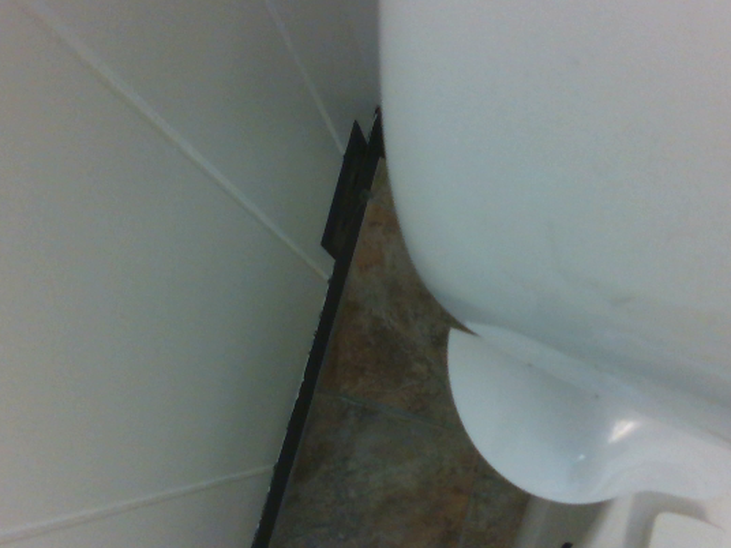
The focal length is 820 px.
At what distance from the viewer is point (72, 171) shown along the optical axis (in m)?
0.31

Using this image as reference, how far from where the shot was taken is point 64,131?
0.30 metres

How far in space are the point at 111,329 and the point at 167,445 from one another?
0.394ft

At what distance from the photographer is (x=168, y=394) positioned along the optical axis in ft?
1.47

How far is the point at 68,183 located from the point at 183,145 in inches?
3.49

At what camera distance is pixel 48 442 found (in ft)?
1.11

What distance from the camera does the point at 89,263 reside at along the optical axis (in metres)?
0.34

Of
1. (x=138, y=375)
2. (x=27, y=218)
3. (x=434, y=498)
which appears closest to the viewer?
(x=27, y=218)

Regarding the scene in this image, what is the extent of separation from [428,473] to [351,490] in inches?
3.05

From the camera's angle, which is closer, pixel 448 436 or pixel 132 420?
pixel 132 420

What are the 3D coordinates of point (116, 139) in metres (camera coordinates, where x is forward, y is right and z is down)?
(0.335, -0.101, -0.054)

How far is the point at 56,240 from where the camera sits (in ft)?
1.02

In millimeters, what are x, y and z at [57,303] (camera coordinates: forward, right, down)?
(321, -119, 11)

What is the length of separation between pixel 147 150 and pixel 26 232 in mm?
84

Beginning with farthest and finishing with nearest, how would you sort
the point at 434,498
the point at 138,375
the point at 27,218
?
1. the point at 434,498
2. the point at 138,375
3. the point at 27,218

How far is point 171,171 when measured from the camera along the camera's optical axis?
386 mm

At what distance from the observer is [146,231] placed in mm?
378

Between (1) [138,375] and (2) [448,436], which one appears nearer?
(1) [138,375]

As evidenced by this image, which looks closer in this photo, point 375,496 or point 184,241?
point 184,241

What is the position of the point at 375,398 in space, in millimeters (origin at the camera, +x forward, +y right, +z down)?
(819, 10, 124)

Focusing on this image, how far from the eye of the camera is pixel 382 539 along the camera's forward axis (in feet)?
2.60

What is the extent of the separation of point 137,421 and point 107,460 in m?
0.03

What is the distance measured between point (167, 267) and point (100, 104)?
110 mm
